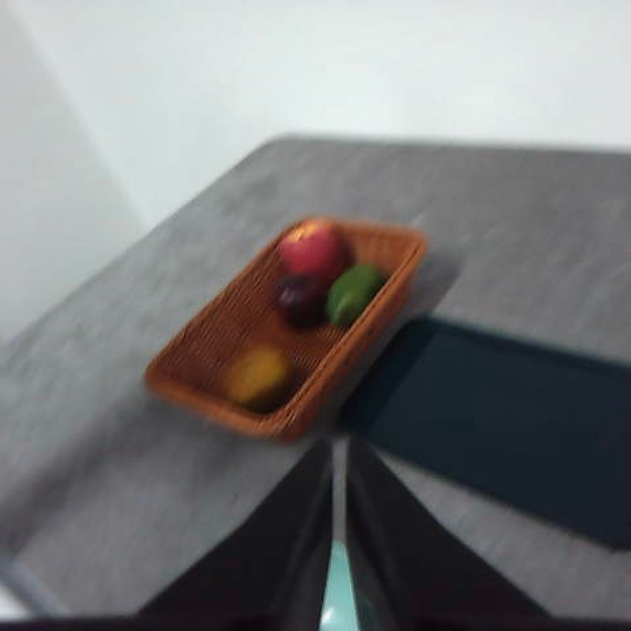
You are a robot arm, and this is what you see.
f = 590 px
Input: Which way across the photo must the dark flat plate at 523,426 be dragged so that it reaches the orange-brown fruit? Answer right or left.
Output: left
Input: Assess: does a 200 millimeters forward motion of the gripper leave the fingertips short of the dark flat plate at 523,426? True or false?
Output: true
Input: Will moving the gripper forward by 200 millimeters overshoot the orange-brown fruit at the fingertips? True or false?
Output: false
